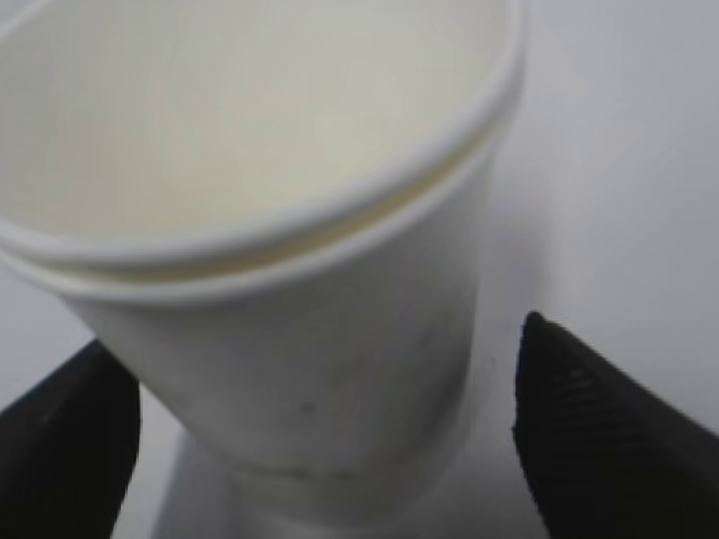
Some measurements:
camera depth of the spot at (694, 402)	13.6 centimeters.
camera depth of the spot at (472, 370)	14.7 centimeters.
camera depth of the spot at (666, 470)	7.7 centimeters.
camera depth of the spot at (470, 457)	13.5 centimeters.
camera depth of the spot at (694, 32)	21.6 centimeters.
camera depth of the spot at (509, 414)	14.0 centimeters.
